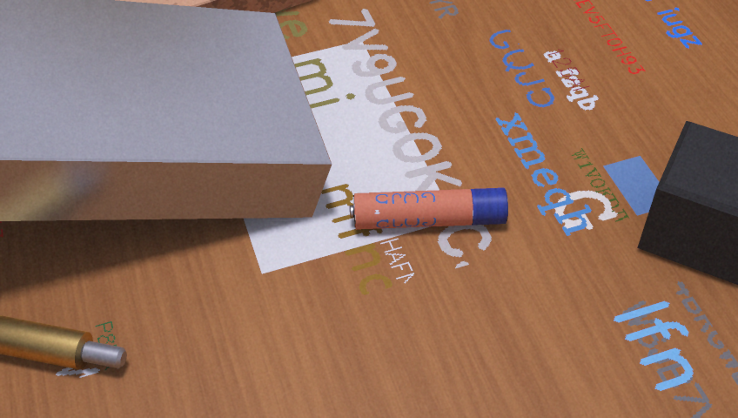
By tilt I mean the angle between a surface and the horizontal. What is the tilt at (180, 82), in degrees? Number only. 19
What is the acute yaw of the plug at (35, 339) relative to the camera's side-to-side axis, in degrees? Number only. 13
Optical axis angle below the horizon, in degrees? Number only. 50
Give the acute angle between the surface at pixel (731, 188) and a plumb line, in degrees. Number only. 90
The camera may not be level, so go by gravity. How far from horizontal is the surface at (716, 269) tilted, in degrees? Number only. 90
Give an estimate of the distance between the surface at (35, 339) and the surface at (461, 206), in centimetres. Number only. 12.0
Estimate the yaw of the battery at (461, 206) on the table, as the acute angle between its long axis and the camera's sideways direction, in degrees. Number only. 2
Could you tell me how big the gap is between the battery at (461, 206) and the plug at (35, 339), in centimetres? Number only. 7.2
